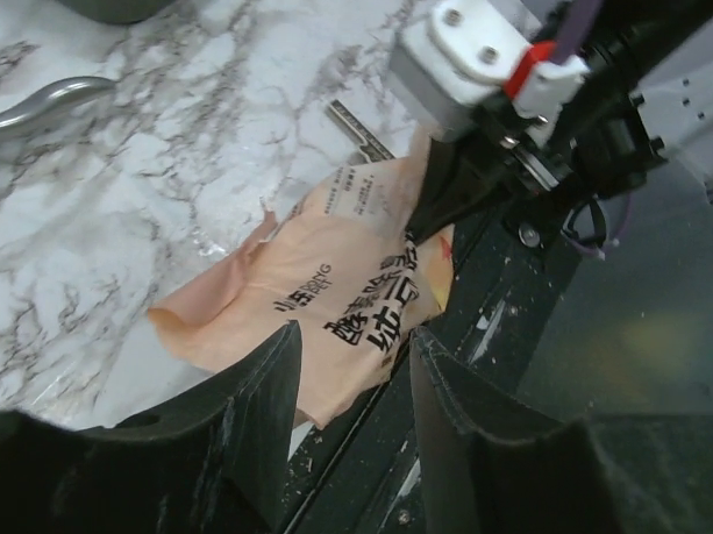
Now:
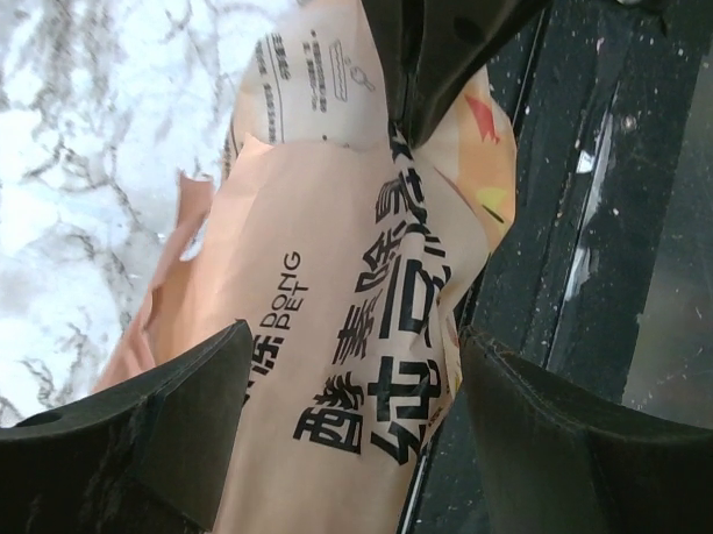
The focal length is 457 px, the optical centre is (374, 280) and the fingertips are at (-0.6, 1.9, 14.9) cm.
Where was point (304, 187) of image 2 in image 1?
[338, 243]
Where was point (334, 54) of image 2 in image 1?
[377, 190]
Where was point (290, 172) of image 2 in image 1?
[332, 233]
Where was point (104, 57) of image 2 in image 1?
[224, 135]
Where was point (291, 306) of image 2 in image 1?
[320, 286]
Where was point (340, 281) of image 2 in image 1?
[354, 285]
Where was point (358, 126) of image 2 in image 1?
[378, 228]
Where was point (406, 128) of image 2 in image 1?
[414, 232]
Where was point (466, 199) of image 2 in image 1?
[426, 284]
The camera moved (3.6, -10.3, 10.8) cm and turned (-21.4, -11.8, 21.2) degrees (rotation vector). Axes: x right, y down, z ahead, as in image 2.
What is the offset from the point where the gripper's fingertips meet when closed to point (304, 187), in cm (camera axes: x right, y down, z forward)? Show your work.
Match in image 1: (338, 243)
Lens distortion: small
With the camera's turn undone = (338, 243) rotated by (21.4, 11.8, -21.2) degrees = (386, 60)
Parallax in y = 60 - 187 = -127 px
Pixels from centre = 60 - 280 = -220 px
Depth = (focal length * move down - pixels from centre * move ahead) / parallax = (457 * (-10.3) - (-220) * 10.8) / (-127) = (-4707.1 - (-2376)) / (-127) = -2331.1 / (-127) = 18.4 cm
Right of the camera = (x - centre x) * depth / focal length = (304 - 374) * 18.4 / 457 = -2.8 cm
Down from the camera = (y - centre y) * depth / focal length = (187 - 280) * 18.4 / 457 = -3.7 cm
From the fingertips = (right, down, depth) - fingertips = (-2.8, -3.7, 18.4) - (-0.6, 1.9, 14.9) = (-2.2, -5.6, 3.5) cm
Would the fingertips close on that exact spot? no
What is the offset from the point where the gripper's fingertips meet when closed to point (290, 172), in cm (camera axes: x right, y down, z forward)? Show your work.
Match in image 1: (332, 233)
Lens distortion: small
With the camera's turn undone = (332, 233) rotated by (21.4, 11.8, -21.2) degrees = (376, 52)
Parallax in y = 52 - 172 = -120 px
Pixels from centre = 52 - 280 = -228 px
Depth = (focal length * move down - pixels from centre * move ahead) / parallax = (457 * (-10.3) - (-228) * 10.8) / (-120) = (-4707.1 - (-2462.4)) / (-120) = -2244.7 / (-120) = 18.7 cm
Right of the camera = (x - centre x) * depth / focal length = (290 - 374) * 18.7 / 457 = -3.4 cm
Down from the camera = (y - centre y) * depth / focal length = (172 - 280) * 18.7 / 457 = -4.4 cm
From the fingertips = (right, down, depth) - fingertips = (-3.4, -4.4, 18.7) - (-0.6, 1.9, 14.9) = (-2.8, -6.3, 3.8) cm
Would the fingertips close on that exact spot? no
